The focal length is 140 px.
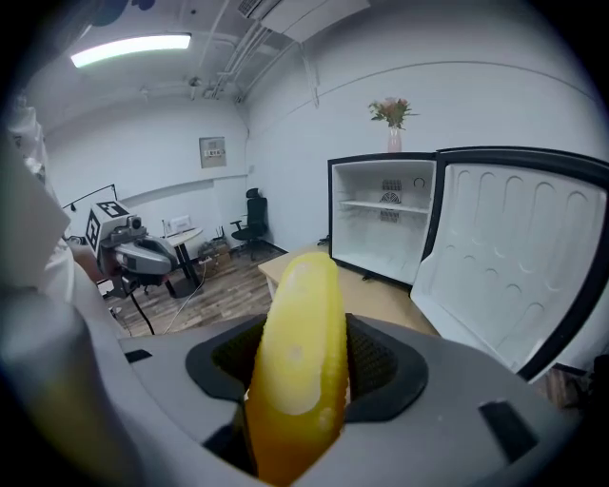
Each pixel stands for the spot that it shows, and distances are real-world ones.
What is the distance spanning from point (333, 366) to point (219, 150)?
322.6 centimetres

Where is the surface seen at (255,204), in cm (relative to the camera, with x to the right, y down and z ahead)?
(-95.4, -75.5, 261.2)

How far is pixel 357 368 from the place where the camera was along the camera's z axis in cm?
7.9

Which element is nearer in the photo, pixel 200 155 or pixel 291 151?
pixel 291 151

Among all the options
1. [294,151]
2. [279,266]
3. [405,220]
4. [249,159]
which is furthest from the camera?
[249,159]

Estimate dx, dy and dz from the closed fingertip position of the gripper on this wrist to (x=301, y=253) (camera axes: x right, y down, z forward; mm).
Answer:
(-18, 7, 749)

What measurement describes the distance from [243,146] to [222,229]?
1.752 meters

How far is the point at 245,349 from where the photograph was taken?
0.258ft

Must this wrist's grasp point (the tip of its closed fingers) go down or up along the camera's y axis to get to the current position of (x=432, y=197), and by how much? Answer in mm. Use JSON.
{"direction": "up", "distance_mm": 198}

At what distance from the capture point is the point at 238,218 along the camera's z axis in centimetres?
280.0

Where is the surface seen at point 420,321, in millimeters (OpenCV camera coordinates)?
(358, 245, 344)

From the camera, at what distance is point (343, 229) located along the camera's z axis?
68.4 cm

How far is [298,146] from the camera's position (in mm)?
1603

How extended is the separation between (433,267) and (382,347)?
39.5 centimetres

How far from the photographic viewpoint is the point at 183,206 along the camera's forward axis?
6.643 feet

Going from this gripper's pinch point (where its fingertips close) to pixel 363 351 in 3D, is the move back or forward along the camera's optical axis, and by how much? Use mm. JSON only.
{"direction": "back", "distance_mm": 29}

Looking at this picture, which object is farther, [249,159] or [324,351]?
[249,159]

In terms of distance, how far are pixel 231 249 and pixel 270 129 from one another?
236.5 centimetres

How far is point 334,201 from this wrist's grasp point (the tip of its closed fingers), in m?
0.555

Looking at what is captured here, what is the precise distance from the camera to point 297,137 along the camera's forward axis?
1.566 metres

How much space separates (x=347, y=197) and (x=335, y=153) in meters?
0.930

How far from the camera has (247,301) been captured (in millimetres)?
1507

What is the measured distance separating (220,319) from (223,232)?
1.784m

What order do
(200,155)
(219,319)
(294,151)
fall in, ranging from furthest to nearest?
(200,155), (294,151), (219,319)

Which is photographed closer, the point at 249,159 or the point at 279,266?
the point at 279,266

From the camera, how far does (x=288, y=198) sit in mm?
2031

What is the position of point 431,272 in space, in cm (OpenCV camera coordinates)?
(34.7, 8.0, 31.7)
